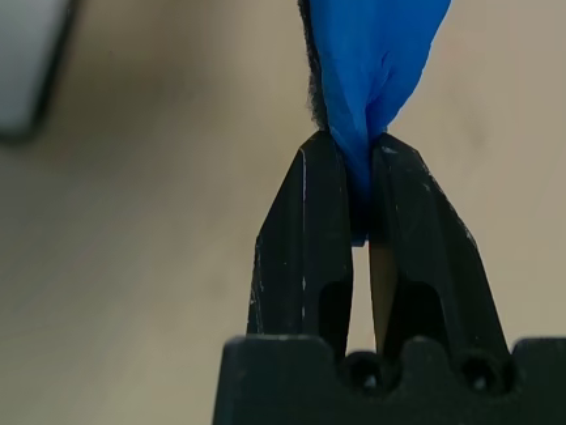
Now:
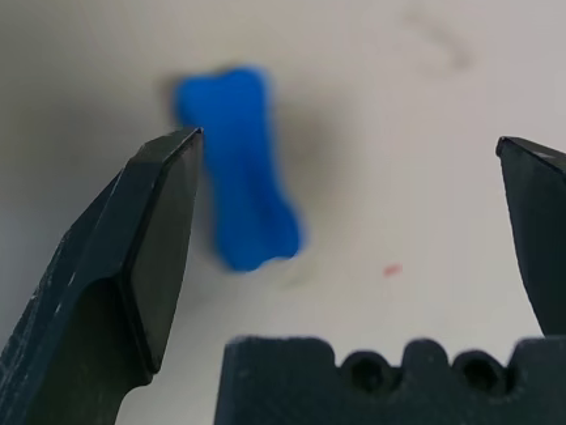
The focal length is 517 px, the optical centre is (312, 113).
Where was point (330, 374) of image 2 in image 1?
on the gripper
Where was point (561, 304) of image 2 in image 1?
on the gripper
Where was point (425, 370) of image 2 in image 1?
on the gripper
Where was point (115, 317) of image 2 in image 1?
on the gripper
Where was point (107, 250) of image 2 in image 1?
on the gripper
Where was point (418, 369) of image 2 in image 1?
on the gripper
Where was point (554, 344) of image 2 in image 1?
on the gripper
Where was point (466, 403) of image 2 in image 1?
on the gripper
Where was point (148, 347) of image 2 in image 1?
on the gripper
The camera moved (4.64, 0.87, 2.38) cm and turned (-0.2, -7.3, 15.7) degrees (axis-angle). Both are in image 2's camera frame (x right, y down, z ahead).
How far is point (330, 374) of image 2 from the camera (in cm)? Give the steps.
Same point in image 1: it moves with the camera, so can't triangulate
Depth ≈ 6.1 cm
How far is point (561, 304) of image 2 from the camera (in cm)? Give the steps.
Same point in image 1: it moves with the camera, so can't triangulate
Depth ≈ 9.2 cm
